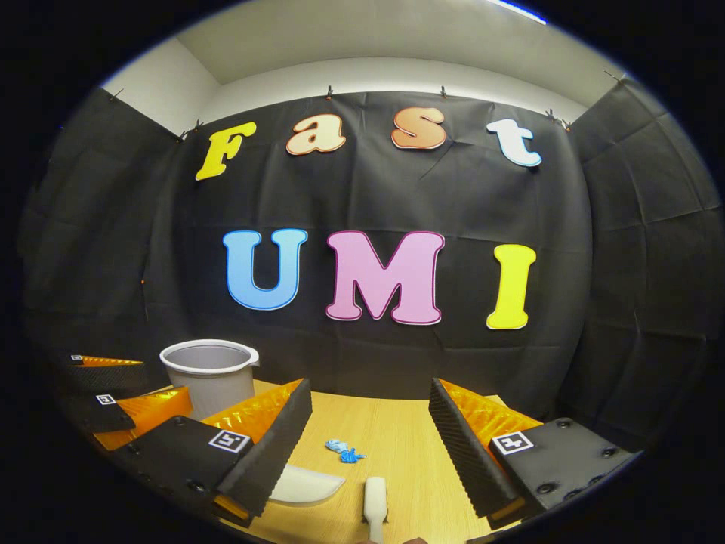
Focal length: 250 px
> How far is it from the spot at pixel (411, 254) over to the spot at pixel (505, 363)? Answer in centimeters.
52.3
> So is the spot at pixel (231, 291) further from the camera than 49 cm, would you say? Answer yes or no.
yes
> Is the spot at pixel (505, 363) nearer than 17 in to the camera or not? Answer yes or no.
no
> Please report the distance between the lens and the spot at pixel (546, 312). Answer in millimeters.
622
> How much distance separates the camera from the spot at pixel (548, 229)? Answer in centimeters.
61.5
